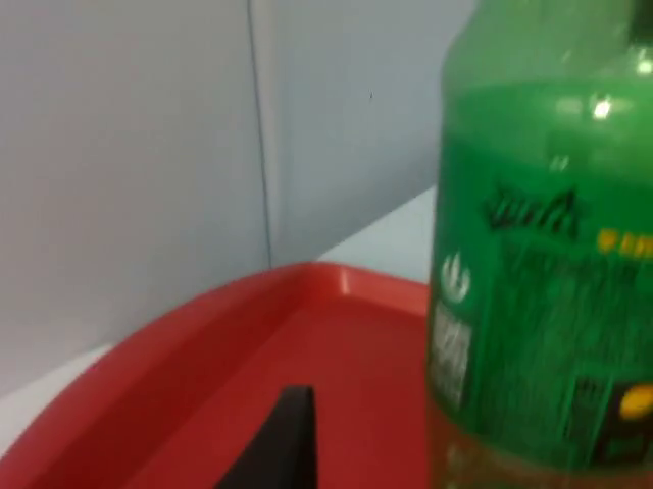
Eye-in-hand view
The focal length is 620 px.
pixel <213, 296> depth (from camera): 29.1 cm
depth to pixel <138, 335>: 26.2 cm
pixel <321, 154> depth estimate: 41.2 cm
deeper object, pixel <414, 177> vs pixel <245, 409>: Pixel <414, 177>
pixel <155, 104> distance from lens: 29.1 cm
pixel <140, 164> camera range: 29.5 cm
